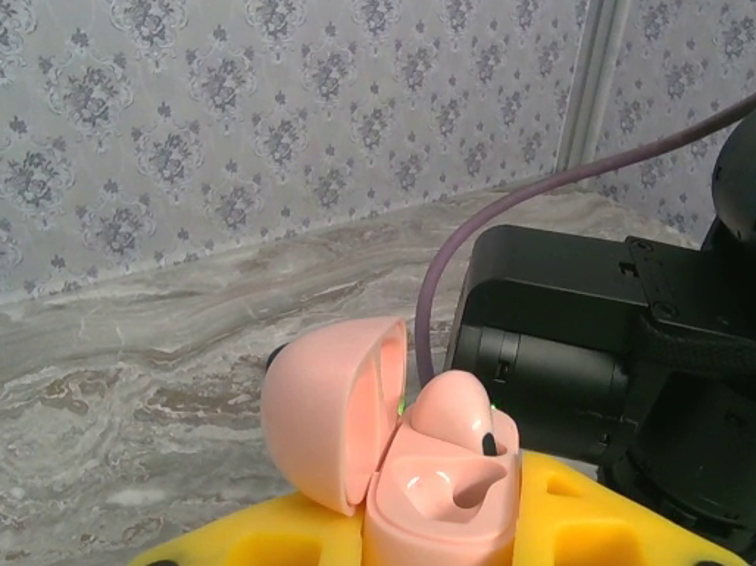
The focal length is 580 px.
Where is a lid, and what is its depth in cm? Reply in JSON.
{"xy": [333, 387], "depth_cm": 7.0}
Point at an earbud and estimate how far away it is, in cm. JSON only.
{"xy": [450, 412], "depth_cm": 8.8}
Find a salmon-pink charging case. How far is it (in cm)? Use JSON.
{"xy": [437, 497], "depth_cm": 7.7}
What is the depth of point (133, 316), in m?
0.50
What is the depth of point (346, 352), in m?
0.07
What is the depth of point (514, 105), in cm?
80.1
